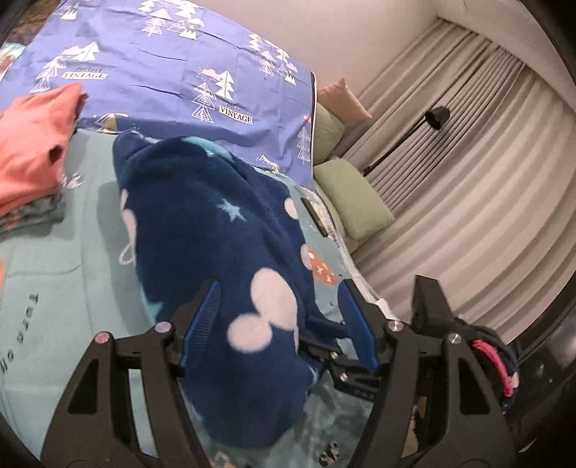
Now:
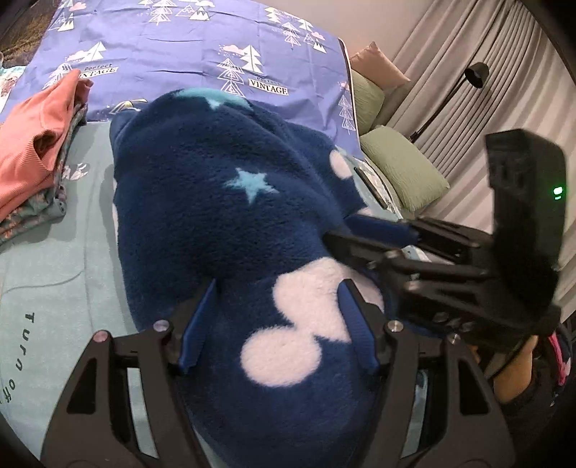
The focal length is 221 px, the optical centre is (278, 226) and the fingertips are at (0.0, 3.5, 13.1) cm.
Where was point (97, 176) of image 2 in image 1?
[92, 187]
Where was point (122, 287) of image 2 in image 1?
[119, 281]
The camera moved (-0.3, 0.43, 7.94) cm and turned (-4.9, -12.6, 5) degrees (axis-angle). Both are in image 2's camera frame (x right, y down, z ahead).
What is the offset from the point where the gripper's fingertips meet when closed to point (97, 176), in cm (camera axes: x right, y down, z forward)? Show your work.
In image 1: (92, 187)
Lens distortion: too large to triangulate
Estimated depth ≈ 18.4 cm
Right of the camera ≈ -20.5 cm
Down from the camera ≈ -5.6 cm
Offset = (right, down, depth) - fingertips = (-20.5, -5.6, 18.4) - (0.0, 3.5, 13.1) = (-20.5, -9.1, 5.3) cm
Between the fingers? no
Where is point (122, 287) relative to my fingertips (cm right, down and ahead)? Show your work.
In image 1: (119, 281)
Lens distortion: too large to triangulate
Estimated depth ≈ 14.0 cm
Right of the camera ≈ -12.5 cm
Down from the camera ≈ 4.9 cm
Offset = (right, down, depth) - fingertips = (-12.5, 4.9, 14.0) - (0.0, 3.5, 13.1) = (-12.5, 1.4, 0.9) cm
Between the fingers? no
